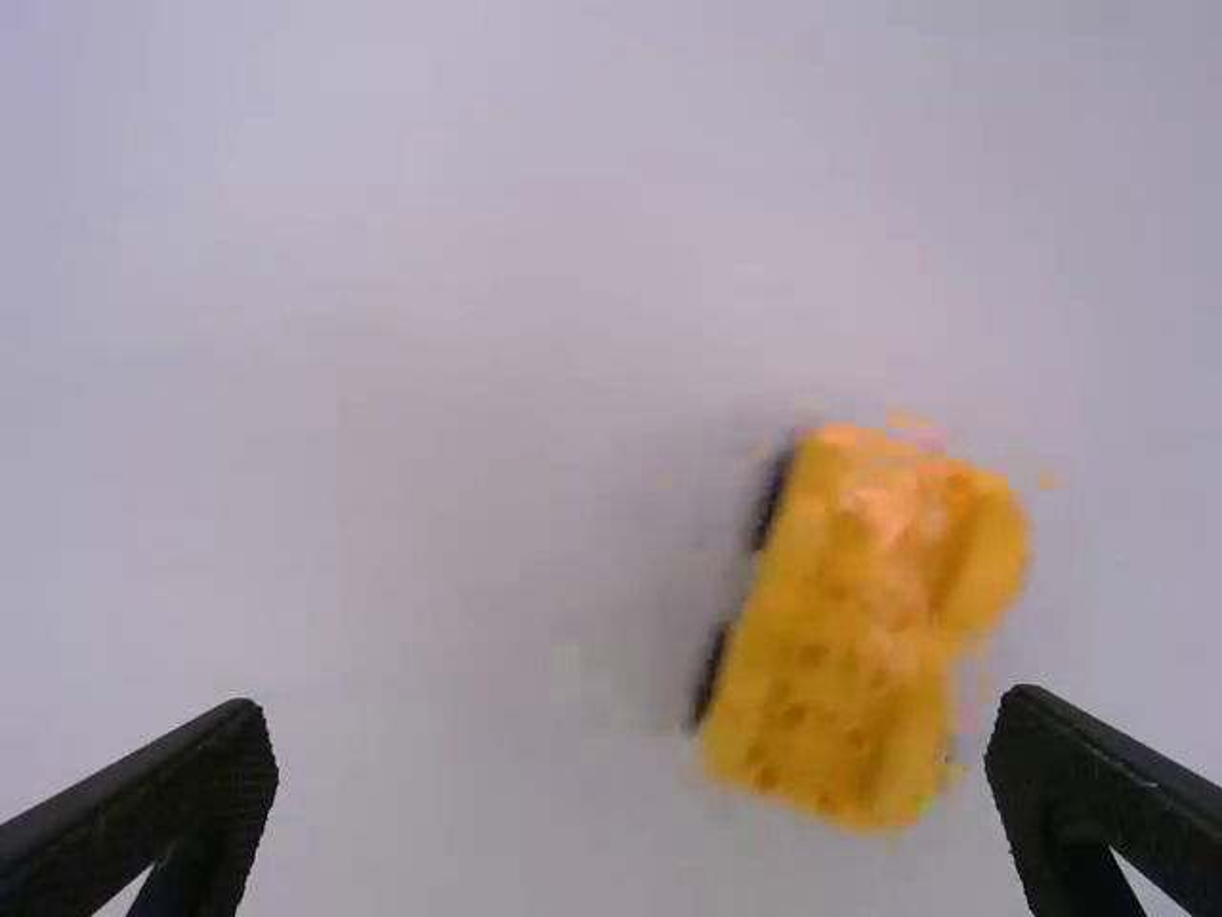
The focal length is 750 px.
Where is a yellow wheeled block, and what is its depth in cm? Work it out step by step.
Location: (892, 554)
Edges: (798, 806), (931, 450)
Span in the image = √((931 − 798)² + (806 − 450)²) = 380 px
Actual span ≈ 9.3 cm
Distance = focal length × actual span / span in the image = 750 × 9.3 / 380 = 18.4 cm
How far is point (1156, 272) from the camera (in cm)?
19.1
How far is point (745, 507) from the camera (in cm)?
20.5
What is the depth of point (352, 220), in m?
0.21
